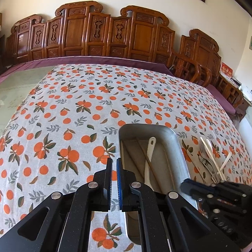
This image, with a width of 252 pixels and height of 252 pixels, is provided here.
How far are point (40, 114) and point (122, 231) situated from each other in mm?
340

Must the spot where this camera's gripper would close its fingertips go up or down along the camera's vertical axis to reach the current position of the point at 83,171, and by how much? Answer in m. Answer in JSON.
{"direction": "down", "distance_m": 0.043}

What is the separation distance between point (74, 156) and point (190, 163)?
0.270 meters

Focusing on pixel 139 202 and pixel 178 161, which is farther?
pixel 178 161

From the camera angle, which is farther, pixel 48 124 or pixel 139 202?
pixel 48 124

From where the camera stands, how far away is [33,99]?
30.8cm

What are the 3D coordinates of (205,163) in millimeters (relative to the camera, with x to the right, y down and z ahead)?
(220, 97, 261)

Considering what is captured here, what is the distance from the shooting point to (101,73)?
48.6 cm

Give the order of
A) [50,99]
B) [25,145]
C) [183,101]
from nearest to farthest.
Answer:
1. [25,145]
2. [50,99]
3. [183,101]

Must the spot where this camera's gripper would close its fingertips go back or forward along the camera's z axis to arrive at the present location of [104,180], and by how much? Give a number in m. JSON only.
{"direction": "back", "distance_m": 0.043}

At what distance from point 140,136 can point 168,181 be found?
116 mm

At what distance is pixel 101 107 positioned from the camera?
0.329 m

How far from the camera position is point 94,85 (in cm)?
40.7

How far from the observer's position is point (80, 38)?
3.018 feet

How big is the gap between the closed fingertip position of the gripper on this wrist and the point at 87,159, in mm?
115

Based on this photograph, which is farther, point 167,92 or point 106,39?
point 106,39

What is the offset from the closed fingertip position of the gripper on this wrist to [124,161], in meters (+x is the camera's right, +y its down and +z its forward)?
(0.010, 0.030, 0.102)

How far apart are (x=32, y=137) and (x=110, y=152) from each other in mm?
196

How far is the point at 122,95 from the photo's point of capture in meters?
0.388

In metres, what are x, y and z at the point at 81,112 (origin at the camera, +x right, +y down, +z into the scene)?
(-0.119, -0.037, 0.303)

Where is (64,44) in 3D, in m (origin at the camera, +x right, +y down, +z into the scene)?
(-0.617, -0.883, 0.922)

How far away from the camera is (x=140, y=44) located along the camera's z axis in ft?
3.372

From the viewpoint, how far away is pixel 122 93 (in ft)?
1.312

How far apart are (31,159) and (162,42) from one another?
4.641 ft

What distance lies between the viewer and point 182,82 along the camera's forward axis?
0.616 metres

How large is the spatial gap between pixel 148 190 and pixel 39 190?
20.5 cm

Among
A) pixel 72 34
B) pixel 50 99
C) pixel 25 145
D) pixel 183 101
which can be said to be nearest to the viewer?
pixel 25 145
